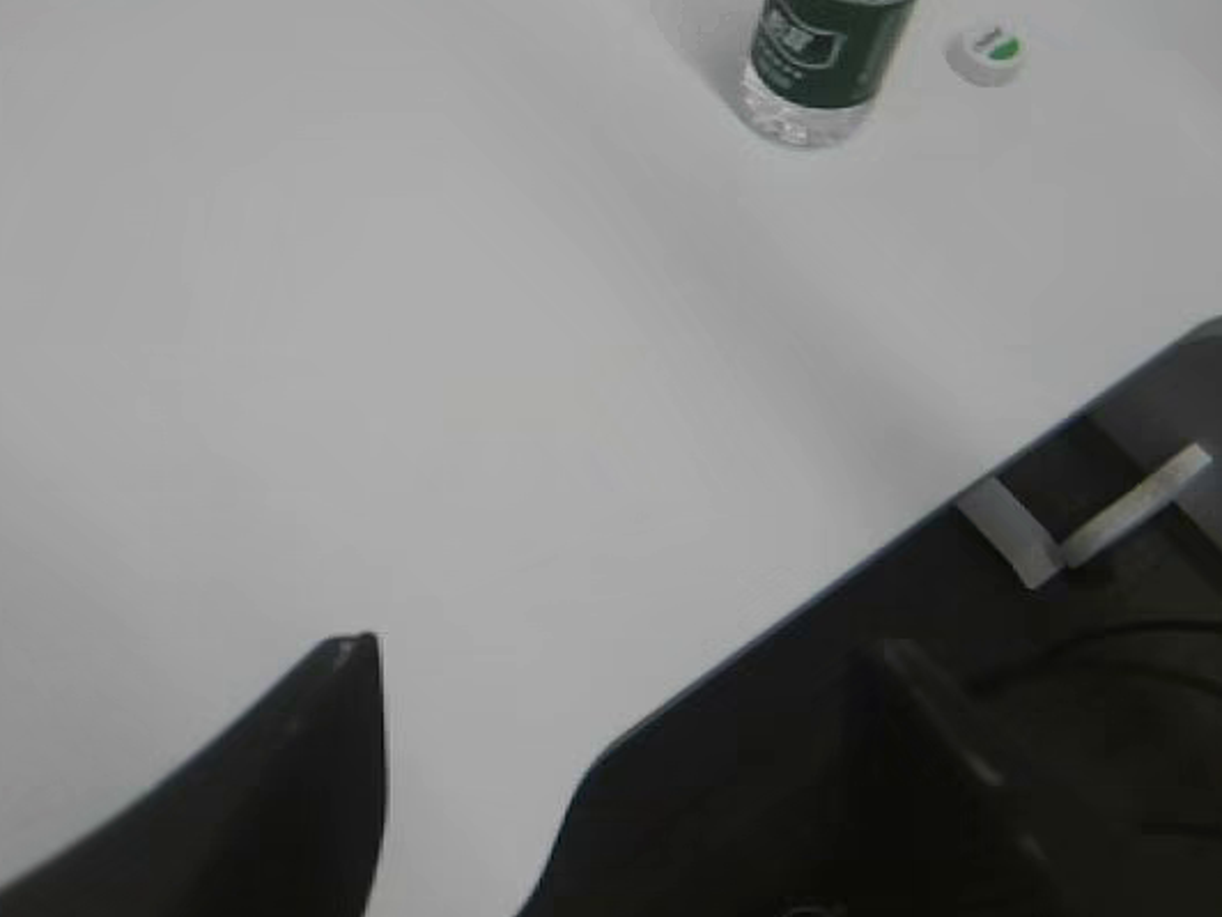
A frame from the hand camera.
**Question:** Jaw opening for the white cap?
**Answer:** ~34 millimetres

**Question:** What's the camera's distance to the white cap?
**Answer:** ~509 millimetres

